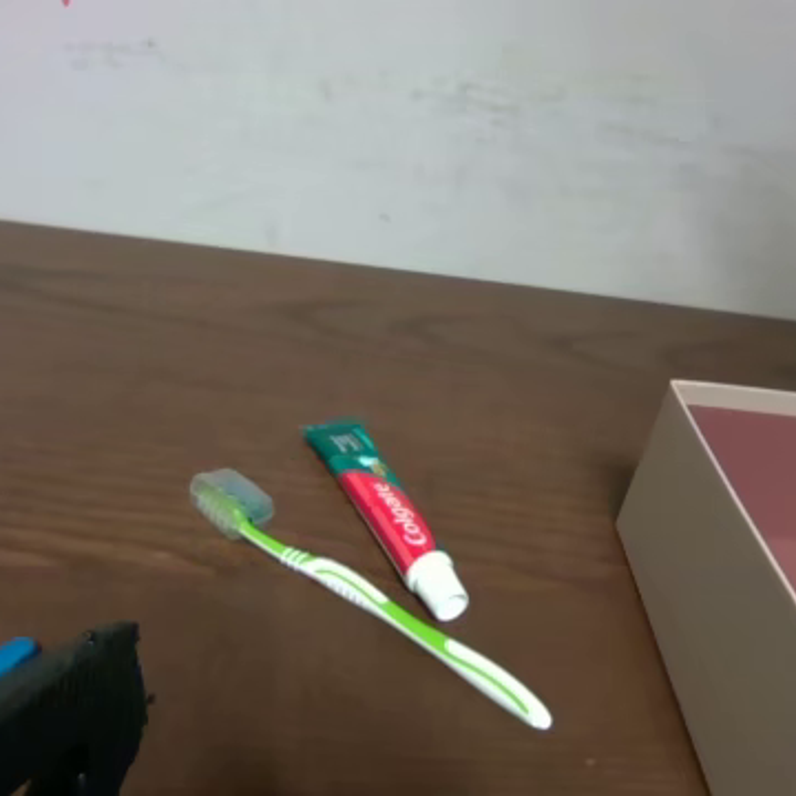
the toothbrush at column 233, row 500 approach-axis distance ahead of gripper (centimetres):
20.1
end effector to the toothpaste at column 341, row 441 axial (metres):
0.257
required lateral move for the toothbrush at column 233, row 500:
left
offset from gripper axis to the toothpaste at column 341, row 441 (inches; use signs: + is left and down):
(2.7, 4.4)
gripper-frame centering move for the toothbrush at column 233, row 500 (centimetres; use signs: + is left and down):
(10.8, 11.2)
